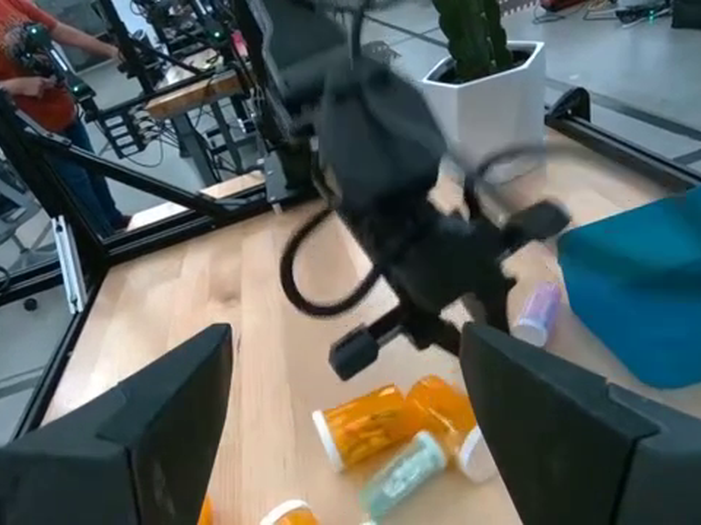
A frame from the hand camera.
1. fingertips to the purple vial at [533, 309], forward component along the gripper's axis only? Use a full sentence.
The axial distance from the jaws to the purple vial at [533, 309] is 26.2cm.
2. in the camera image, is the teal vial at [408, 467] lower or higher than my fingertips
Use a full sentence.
In the camera image, the teal vial at [408, 467] appears lower than the fingertips.
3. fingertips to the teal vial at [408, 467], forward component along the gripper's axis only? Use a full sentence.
The axial distance from the jaws to the teal vial at [408, 467] is 15.5cm.
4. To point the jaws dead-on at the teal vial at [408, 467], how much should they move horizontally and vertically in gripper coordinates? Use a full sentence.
The alignment correction needed for the teal vial at [408, 467] in the tool frame is 5.4cm to the right and 19.0cm down.
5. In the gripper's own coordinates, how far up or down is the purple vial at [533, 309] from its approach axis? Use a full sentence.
In the gripper's own frame, the vertical correction needed to align with the purple vial at [533, 309] is 12.3cm down.
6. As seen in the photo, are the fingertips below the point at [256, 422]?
No.
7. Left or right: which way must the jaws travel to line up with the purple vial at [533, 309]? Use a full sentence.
In the photo, the purple vial at [533, 309] is found to the right of the gripper.
